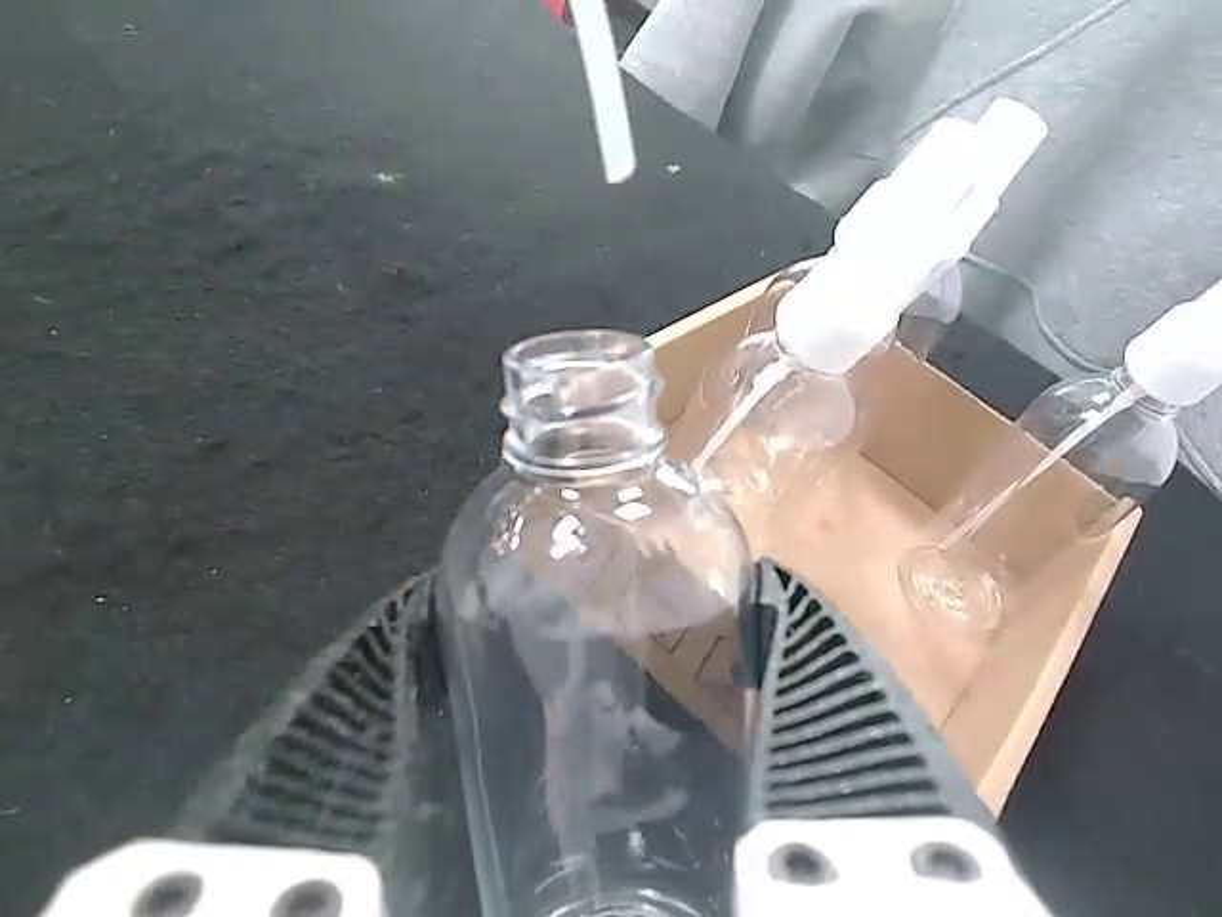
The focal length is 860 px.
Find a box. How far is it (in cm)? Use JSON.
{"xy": [986, 692], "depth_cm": 24.6}
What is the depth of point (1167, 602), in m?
0.329
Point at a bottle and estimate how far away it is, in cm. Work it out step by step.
Position in the image: (596, 574)
Endpoints: (440, 623), (755, 623)
Size in pixels = 755 − 440 = 315 px
Real size ≈ 4.2 cm
Distance from the camera = focal length × real size ÷ size in pixels = 860 × 4.2 ÷ 315 = 11.5 cm
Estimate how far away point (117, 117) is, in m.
0.352
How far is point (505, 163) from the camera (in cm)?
40.9
